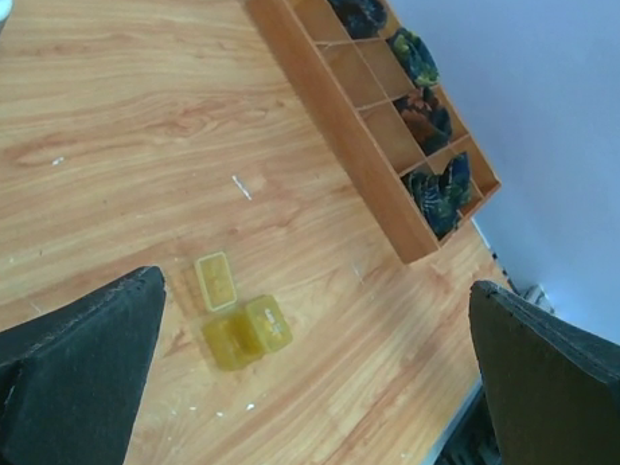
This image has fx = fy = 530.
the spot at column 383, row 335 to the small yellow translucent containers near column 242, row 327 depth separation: 13.3cm
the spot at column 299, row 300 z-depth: 45.9cm
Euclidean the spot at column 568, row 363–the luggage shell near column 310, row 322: not visible
